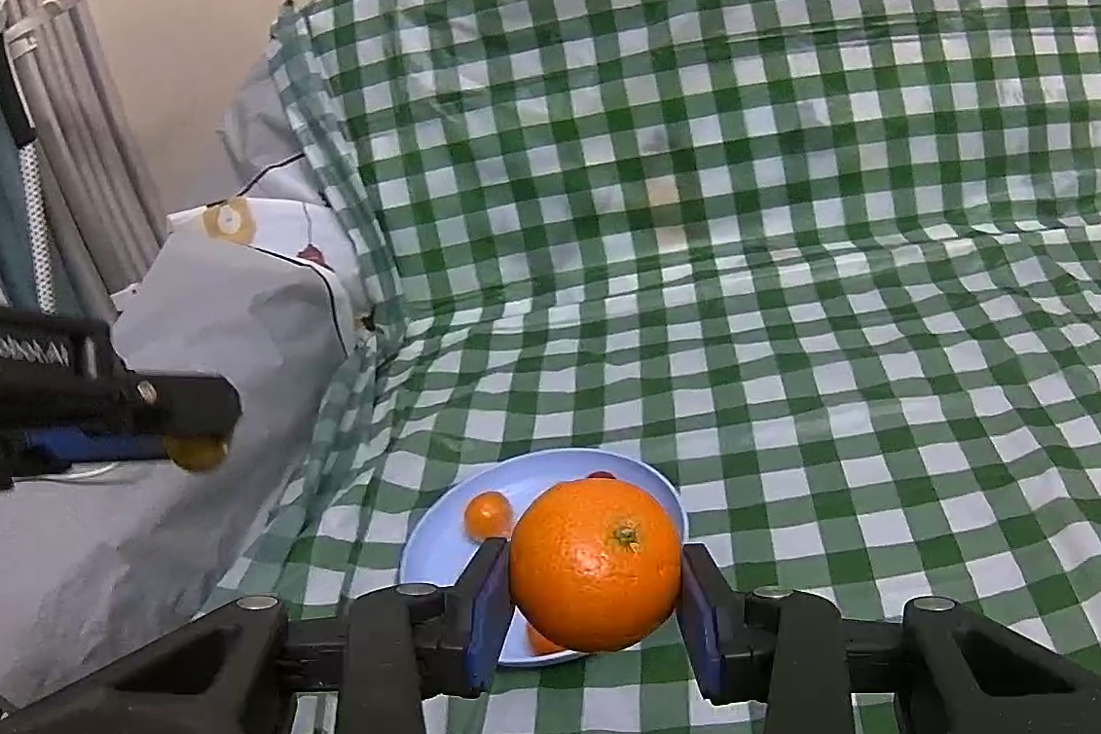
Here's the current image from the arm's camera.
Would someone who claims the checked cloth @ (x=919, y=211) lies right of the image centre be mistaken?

No

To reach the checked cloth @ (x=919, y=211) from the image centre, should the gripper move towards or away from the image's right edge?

Towards

